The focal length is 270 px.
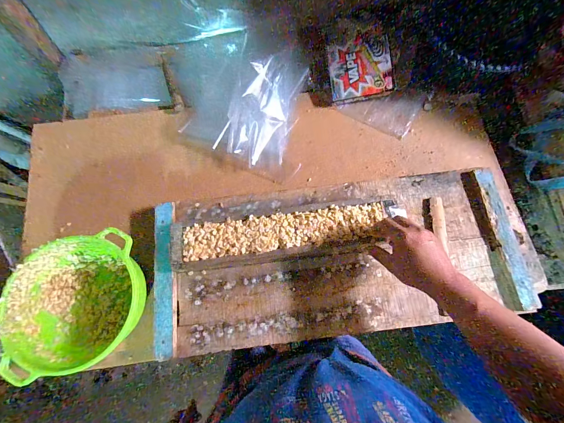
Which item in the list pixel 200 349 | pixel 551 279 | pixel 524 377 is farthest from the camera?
pixel 551 279

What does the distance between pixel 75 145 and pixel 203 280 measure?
425 mm

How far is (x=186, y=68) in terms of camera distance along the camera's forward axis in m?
0.652

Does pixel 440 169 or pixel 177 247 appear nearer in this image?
pixel 177 247

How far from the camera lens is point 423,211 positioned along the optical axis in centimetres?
54.1

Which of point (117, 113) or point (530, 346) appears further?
point (117, 113)

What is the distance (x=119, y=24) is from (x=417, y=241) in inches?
32.06

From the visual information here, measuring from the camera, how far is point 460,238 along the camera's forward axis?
0.523m

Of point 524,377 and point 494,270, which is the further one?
point 494,270

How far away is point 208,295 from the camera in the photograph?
49.7 cm

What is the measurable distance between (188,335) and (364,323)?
1.036ft

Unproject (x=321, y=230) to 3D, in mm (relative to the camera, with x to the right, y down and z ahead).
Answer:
(73, 34, 490)

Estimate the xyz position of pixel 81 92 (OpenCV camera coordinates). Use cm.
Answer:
(-47.9, -28.5, 63.9)

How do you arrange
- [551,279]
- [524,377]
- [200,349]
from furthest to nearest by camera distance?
[551,279], [200,349], [524,377]

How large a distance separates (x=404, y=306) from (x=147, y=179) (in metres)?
0.578

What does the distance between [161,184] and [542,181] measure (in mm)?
826

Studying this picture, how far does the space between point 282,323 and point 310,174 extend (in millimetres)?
313

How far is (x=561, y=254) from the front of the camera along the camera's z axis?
555mm

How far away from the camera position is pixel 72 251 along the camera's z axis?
48.9 centimetres

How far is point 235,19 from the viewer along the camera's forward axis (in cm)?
63.8

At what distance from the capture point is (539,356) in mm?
303

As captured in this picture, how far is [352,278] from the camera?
501mm

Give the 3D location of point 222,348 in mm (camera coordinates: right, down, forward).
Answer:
(-104, 241, 472)
